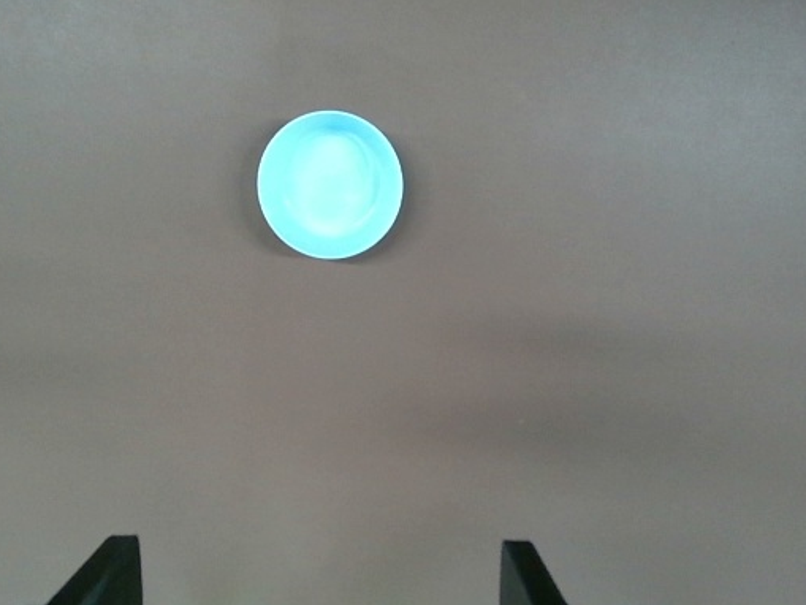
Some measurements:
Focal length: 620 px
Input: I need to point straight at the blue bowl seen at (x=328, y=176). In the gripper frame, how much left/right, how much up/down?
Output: left: 19 mm, then up: 151 mm
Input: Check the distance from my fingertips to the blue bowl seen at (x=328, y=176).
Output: 430 mm
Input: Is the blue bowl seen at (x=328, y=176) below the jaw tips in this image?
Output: no
